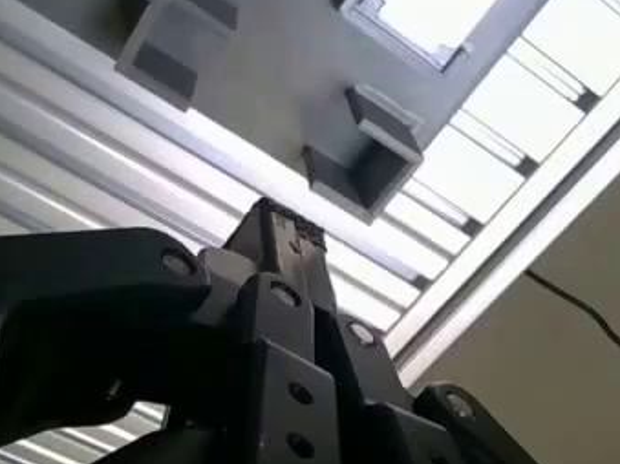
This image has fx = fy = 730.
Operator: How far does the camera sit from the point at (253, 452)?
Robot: 3.0 inches
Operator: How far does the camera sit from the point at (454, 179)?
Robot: 14.3 inches
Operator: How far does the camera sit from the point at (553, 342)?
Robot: 58.5 inches
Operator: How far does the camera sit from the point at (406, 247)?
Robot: 14.9 inches
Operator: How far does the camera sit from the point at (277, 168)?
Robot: 13.8 inches
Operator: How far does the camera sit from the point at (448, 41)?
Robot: 12.1 inches
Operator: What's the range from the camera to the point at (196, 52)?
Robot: 12.4 inches
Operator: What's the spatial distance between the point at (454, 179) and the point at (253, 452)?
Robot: 11.8 inches
